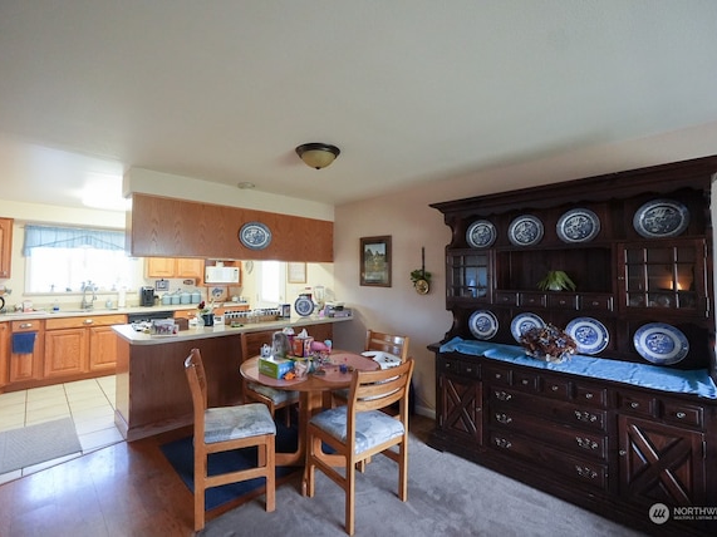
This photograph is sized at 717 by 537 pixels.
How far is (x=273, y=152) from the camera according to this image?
8.24ft

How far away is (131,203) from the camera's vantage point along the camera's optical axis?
9.53 feet

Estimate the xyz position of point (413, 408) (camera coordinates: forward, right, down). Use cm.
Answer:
(346, 55, 143)

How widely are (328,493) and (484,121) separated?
254 cm

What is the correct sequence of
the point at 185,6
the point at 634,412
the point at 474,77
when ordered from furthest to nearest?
the point at 634,412 → the point at 474,77 → the point at 185,6

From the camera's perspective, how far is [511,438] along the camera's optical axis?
2.40 m

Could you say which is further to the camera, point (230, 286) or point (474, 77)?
point (230, 286)

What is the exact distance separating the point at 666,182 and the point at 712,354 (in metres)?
1.00

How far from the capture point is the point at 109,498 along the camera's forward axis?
6.72 feet

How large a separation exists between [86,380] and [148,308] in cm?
119

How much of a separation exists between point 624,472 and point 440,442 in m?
1.17

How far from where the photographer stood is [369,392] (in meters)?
1.94

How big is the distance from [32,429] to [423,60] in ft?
14.1

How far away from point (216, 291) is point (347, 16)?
18.4 feet

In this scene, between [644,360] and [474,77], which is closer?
[474,77]

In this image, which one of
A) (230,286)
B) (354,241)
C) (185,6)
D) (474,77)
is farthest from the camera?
(230,286)

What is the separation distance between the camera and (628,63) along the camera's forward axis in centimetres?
152

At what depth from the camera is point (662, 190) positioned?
207 cm

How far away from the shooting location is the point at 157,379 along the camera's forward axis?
294 cm

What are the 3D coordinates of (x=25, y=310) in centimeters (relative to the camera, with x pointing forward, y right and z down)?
(427, -440, 56)

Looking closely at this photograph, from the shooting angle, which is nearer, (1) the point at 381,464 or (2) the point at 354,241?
(1) the point at 381,464

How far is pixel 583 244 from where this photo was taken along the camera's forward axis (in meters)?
2.36

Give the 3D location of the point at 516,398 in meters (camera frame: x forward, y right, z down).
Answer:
(2.38, 1.09, 0.90)
